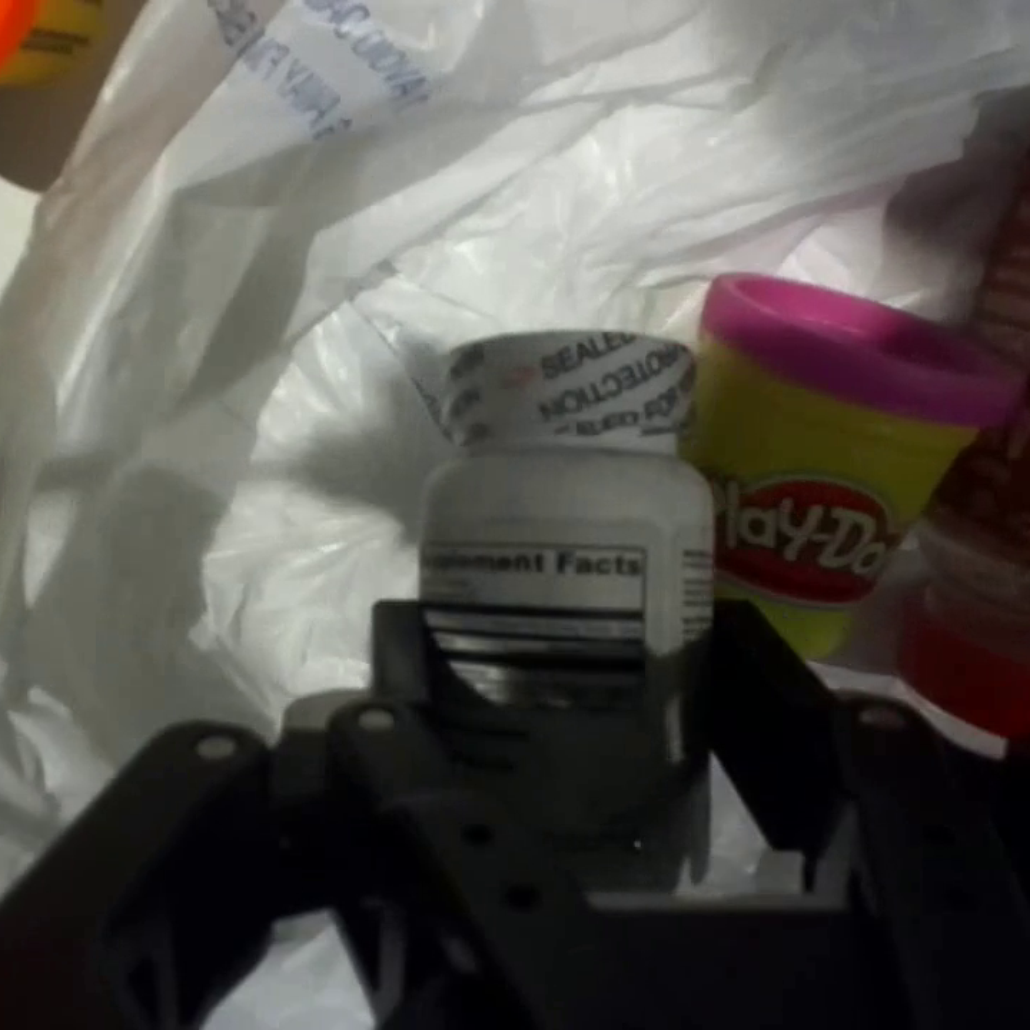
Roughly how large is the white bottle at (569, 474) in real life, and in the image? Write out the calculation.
True span ≈ 5.4 cm
Edge pixels: (561, 707), (575, 334)
Apparent span = √((575 - 561)² + (707 - 334)²) = 373 px
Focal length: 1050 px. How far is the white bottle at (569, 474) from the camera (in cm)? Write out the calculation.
Distance from the camera = focal length × true span / apparent span = 1050 × 5.4 / 373 = 15.2 cm
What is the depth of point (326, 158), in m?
0.157
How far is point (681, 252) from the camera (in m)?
0.192
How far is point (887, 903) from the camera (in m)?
0.087
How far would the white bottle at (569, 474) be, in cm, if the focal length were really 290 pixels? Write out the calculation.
Distance from the camera = focal length × true span / apparent span = 290 × 5.4 / 373 = 4.2 cm
